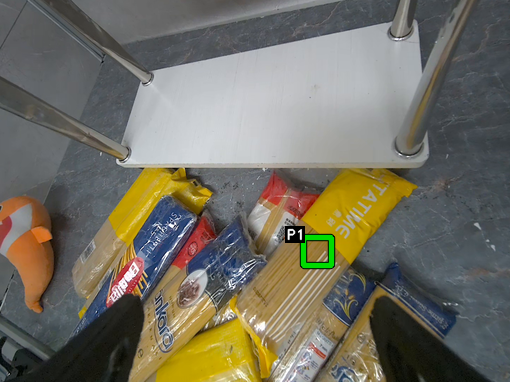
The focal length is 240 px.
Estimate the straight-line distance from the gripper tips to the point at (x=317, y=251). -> 21.1cm
